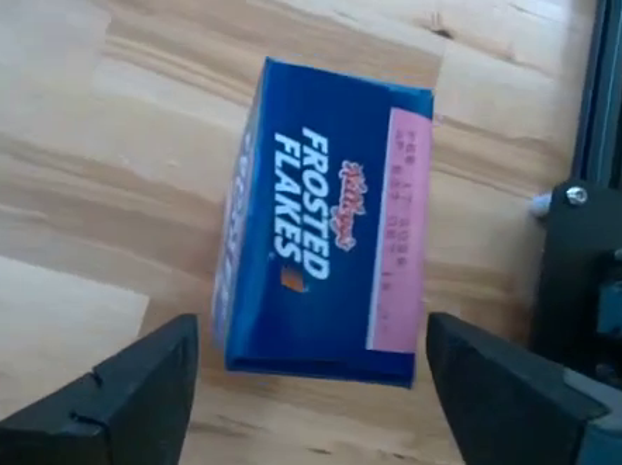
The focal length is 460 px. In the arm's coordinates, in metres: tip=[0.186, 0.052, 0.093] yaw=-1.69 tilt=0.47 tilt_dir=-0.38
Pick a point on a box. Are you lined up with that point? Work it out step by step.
Box: at (332, 218)
Where the gripper would land: (322, 329)
Gap right in the image ≈ 0.000 m
Gap up in the image ≈ 0.025 m
Image right, in the arm's axes = (cos(yaw), sin(yaw)) = (cos(-1.69), sin(-1.69)) = (-0.119, -0.993)
Image up, in the arm's axes = (-sin(yaw), cos(yaw)) = (0.993, -0.119)
Move = gap right × image right + gap up × image up = 0.000 × (-0.119, -0.993) + 0.025 × (0.993, -0.119) = (0.025, -0.003) m
Target = tip + move = (0.186, 0.052) + (0.025, -0.003) = (0.211, 0.049) m
Distance to move = √(0.025² + (-0.003)²) = 0.025 m
Lined up (within 0.02 m)? 0.025 ≥ 0.02, so no
